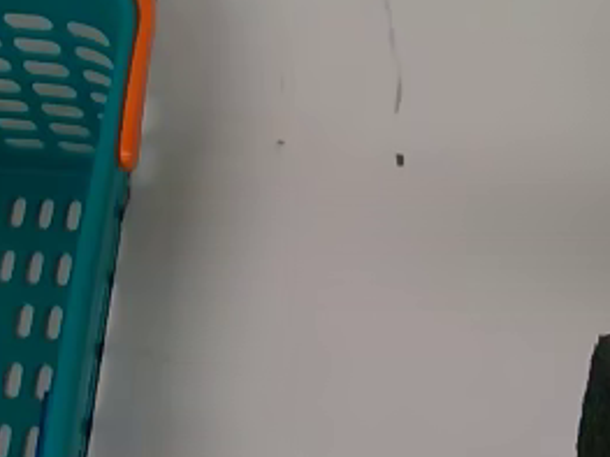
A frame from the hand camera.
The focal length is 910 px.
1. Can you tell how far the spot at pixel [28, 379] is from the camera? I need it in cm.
53.9 cm
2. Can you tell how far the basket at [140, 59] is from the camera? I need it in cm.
38.7 cm
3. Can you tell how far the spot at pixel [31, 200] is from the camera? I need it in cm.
58.9 cm
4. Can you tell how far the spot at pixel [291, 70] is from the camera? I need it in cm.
46.3 cm
